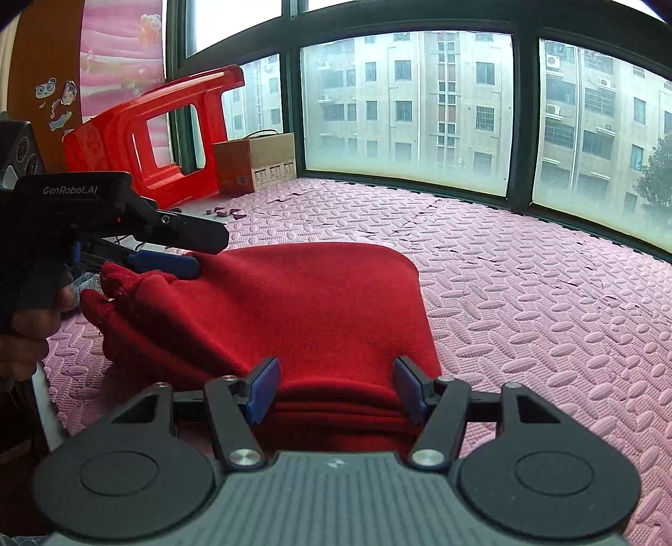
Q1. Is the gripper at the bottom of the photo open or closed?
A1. The gripper is open.

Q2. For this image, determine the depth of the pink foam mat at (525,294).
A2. Somewhere near 28.4cm.

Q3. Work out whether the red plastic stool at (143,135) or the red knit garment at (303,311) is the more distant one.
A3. I think the red plastic stool.

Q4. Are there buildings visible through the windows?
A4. Yes, there are.

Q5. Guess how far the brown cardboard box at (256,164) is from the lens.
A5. Its depth is about 70.1cm.

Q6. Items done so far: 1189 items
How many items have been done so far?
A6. 1189 items

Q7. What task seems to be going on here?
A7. Folding a red garment

